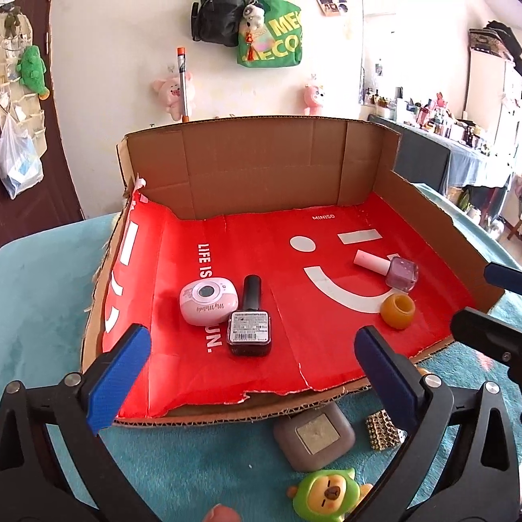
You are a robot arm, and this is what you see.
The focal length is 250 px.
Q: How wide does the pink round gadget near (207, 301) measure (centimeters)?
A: Probably around 5.1 centimeters.
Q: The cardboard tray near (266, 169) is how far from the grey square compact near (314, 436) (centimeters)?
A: It comes to 29.5 centimeters.
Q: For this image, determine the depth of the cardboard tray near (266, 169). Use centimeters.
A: 30.9 centimeters.
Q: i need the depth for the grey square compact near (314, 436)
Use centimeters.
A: Approximately 12.7 centimeters.
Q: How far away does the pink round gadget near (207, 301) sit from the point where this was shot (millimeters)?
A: 202 millimeters.
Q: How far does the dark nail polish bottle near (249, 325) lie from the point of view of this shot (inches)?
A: Its depth is about 7.5 inches.
